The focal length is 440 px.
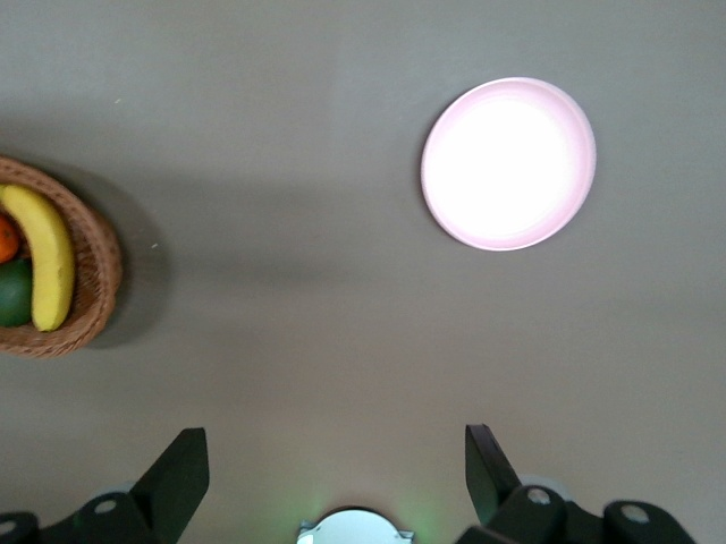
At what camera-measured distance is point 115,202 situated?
55.9 cm

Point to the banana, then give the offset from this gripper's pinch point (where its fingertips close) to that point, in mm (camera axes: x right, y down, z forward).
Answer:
(44, 255), offset (-378, -82, 363)

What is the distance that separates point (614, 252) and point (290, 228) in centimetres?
41.6

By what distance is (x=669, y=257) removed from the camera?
1.837ft

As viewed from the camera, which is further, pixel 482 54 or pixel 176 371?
pixel 176 371

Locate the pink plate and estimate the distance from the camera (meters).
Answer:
(509, 162), 0.524 meters

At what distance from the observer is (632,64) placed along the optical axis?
19.54 inches

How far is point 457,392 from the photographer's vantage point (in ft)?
2.050

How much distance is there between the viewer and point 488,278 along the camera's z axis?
0.574m

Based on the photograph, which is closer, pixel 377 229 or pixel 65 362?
pixel 377 229

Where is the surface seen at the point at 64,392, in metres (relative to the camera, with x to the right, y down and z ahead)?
(-0.447, 0.177, 0.644)

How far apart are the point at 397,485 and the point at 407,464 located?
43 mm

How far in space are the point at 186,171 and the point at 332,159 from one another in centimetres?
18.4

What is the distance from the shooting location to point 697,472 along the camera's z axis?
653mm

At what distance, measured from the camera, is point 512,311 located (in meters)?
0.587

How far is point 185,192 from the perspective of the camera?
0.553 meters

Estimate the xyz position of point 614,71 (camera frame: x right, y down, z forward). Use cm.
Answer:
(28.6, -23.2, 49.9)

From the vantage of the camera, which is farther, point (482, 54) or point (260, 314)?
point (260, 314)

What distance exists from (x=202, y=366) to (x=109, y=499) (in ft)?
1.813
